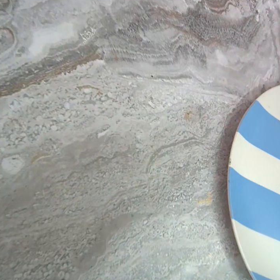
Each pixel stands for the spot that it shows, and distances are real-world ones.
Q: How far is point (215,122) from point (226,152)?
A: about 0.025 m
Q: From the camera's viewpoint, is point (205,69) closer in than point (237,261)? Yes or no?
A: no
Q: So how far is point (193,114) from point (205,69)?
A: about 0.042 m
